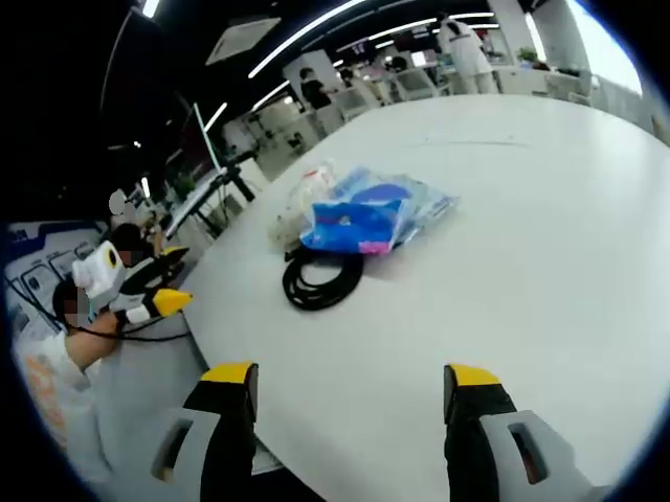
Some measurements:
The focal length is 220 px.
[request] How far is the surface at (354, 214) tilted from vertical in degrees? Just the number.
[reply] 49
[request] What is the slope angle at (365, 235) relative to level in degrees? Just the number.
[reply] 17
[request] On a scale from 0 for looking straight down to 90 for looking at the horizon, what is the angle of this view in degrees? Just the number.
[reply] 53
